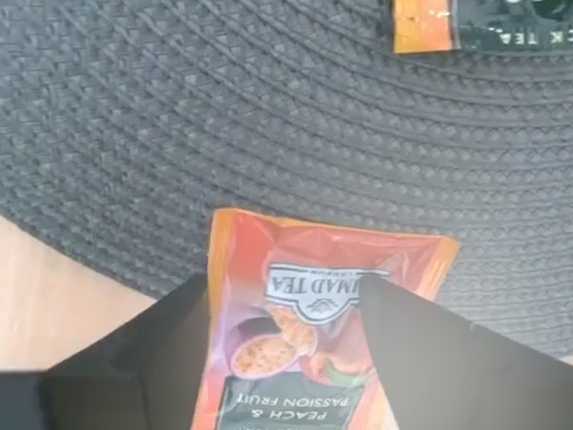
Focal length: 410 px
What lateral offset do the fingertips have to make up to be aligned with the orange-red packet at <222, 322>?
left by 17 millimeters

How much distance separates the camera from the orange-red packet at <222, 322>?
103 millimeters

